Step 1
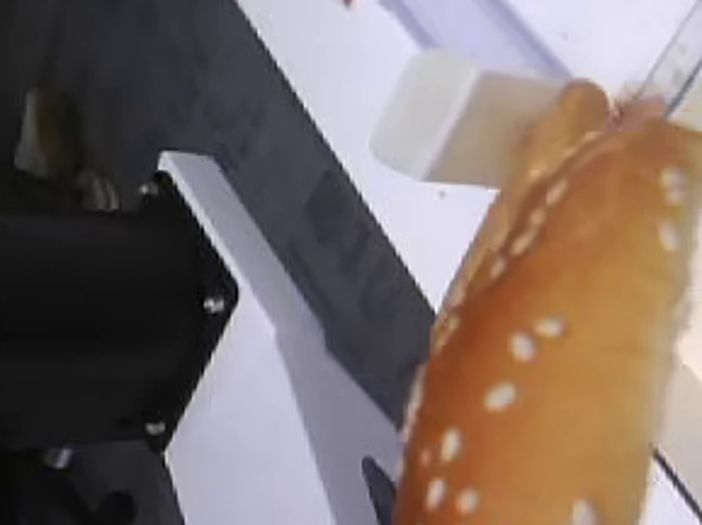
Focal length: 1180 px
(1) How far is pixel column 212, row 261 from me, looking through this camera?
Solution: Around 475 millimeters
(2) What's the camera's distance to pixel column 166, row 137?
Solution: Around 2073 millimeters
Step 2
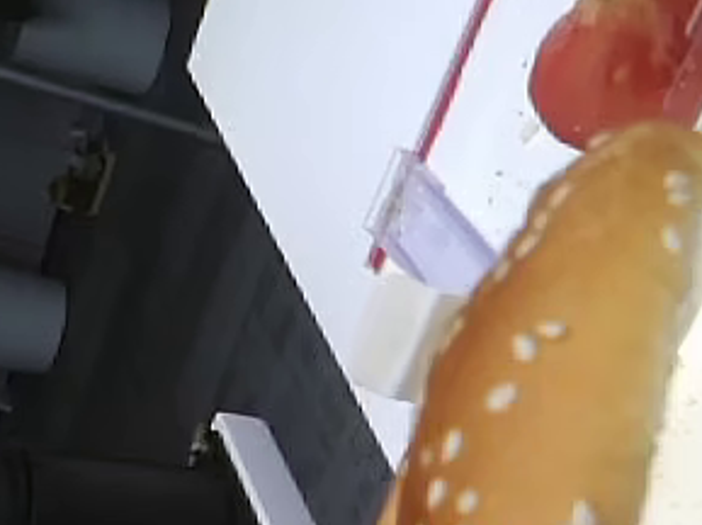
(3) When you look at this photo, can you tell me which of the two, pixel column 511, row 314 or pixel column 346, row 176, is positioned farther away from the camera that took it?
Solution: Pixel column 346, row 176
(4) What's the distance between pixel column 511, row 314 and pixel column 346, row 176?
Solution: Around 451 millimeters
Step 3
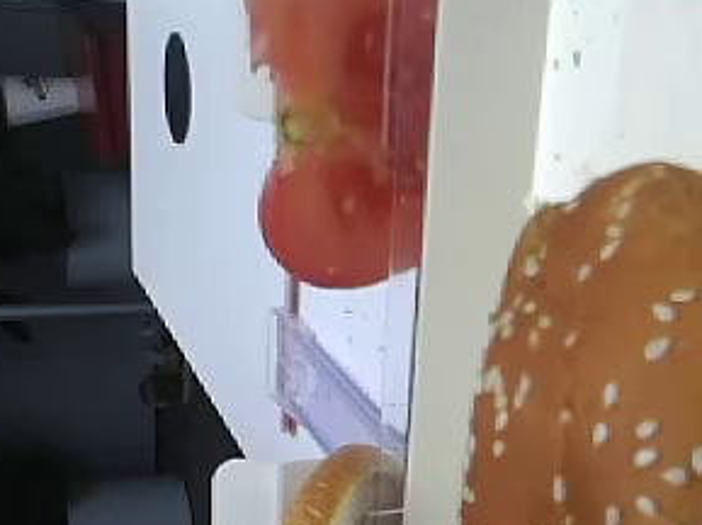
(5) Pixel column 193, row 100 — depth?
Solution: Around 623 millimeters
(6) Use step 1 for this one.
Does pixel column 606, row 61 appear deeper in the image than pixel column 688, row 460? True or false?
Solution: True
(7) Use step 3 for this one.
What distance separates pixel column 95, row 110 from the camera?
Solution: Around 1766 millimeters
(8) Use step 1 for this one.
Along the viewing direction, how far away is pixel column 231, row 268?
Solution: Around 470 millimeters
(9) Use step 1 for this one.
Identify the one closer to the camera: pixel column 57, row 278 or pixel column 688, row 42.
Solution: Pixel column 688, row 42
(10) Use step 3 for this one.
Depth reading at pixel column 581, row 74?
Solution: Around 257 millimeters
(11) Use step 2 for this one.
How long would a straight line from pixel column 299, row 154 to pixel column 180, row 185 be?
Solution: Around 2577 millimeters
